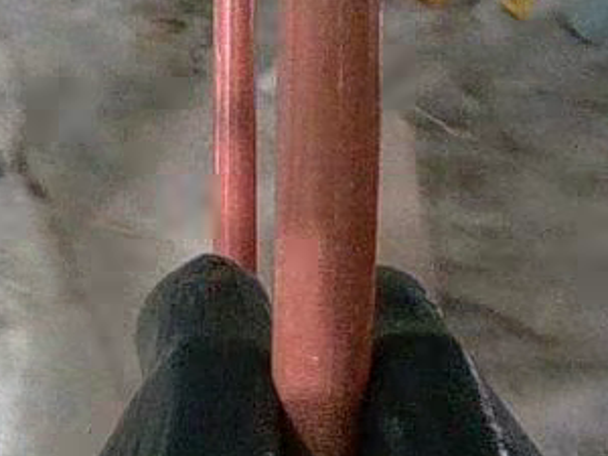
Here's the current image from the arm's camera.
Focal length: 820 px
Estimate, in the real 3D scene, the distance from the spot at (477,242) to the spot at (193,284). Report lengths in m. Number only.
0.989

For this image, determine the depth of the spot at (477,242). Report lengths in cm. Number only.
104.6

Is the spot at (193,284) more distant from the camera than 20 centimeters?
Nope

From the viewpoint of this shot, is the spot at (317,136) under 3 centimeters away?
Nope

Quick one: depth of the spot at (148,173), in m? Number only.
0.936

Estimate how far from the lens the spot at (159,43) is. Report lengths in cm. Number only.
103.0

